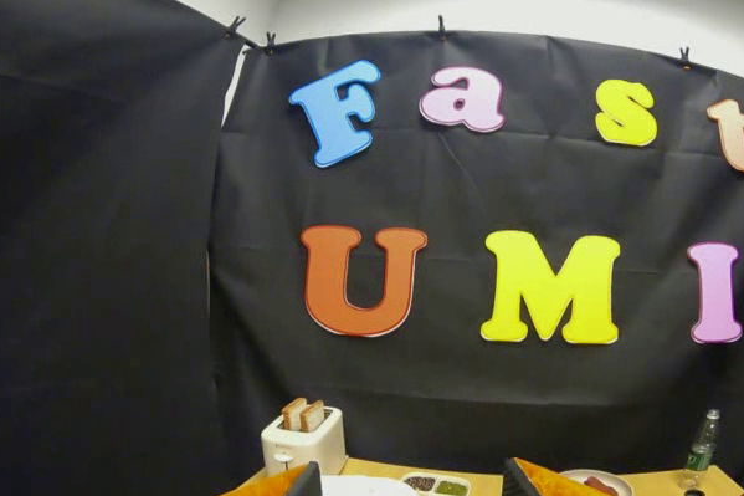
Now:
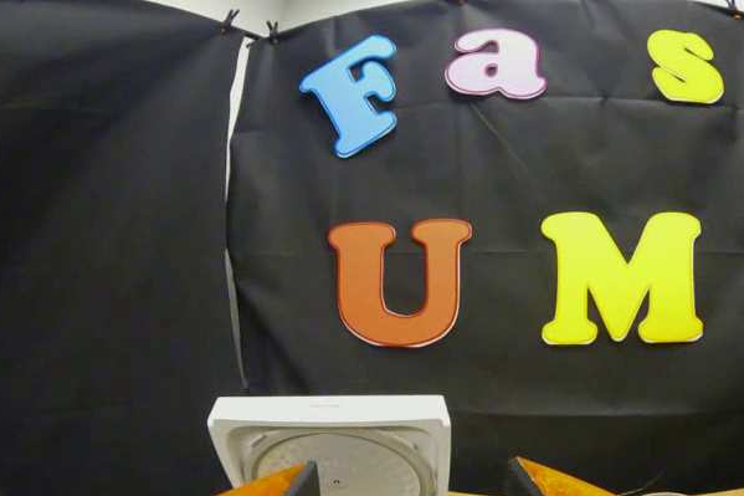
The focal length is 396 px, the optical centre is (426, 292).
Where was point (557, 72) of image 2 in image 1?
[514, 111]
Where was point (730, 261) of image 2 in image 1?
[645, 279]
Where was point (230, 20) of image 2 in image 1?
[235, 27]
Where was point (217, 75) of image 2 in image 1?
[217, 77]
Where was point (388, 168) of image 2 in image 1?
[359, 180]
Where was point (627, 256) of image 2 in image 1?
[556, 270]
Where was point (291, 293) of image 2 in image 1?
[262, 284]
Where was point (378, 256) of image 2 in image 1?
[344, 256]
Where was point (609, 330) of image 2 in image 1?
[537, 330]
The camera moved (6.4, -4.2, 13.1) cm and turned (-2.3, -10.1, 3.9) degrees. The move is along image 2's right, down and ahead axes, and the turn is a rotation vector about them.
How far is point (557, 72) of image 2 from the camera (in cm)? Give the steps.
Same point in image 1: (514, 111)
Lens distortion: too large to triangulate
Estimated depth: about 70.3 cm
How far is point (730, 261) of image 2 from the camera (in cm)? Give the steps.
Same point in image 1: (645, 279)
Lens distortion: too large to triangulate
Estimated depth: about 61.0 cm
